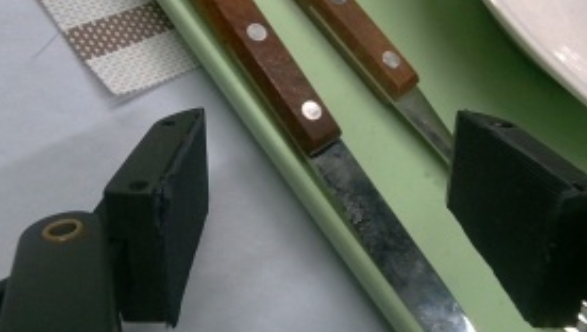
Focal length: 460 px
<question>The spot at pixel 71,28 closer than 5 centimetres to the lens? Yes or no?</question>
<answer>No.</answer>
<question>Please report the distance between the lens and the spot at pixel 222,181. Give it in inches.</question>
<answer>It's about 4.9 inches away.</answer>
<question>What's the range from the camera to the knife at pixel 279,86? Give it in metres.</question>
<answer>It's roughly 0.125 metres from the lens.</answer>
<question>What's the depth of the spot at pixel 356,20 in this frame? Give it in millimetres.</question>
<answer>About 148 millimetres from the camera.</answer>
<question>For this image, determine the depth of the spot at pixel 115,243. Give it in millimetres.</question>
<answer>Maybe 68 millimetres.</answer>
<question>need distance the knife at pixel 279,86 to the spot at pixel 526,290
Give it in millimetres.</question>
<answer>Looks like 76 millimetres.</answer>
